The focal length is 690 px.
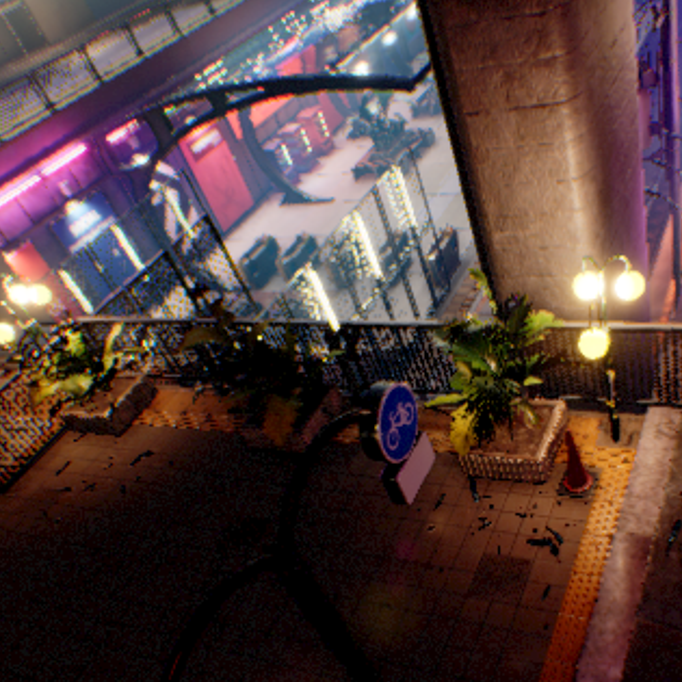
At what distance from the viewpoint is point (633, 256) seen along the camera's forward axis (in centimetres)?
965

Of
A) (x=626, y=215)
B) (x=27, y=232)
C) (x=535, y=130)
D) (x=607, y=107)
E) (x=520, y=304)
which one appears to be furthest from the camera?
(x=27, y=232)

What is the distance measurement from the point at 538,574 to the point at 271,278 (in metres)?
23.8

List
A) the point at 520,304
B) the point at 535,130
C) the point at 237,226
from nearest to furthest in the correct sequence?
the point at 520,304
the point at 535,130
the point at 237,226

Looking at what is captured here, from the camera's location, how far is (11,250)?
26318 mm

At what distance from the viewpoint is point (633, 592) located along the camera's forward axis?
5986 millimetres

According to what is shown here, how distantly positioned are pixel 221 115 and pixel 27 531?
17.2 meters

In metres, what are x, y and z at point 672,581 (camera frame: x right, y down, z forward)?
(3.21, 2.31, 6.00)

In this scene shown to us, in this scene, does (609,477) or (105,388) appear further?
(105,388)

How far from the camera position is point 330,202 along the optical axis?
33.9 metres

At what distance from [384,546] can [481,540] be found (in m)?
1.16

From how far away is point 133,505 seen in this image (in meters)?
10.0

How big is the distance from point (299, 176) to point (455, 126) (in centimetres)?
2894

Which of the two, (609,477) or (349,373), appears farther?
(349,373)

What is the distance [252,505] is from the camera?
9148mm

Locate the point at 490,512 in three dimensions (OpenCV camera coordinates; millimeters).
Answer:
(1717, 1959, 7568)

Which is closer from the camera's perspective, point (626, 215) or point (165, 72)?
point (626, 215)

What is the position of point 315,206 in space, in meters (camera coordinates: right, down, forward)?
(-0.80, -5.80, 34.26)

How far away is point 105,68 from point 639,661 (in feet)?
130

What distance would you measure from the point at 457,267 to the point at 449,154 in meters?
10.7

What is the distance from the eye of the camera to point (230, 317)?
8.82m

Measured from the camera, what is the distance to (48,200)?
27441 millimetres

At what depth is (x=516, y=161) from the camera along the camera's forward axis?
25.6 ft
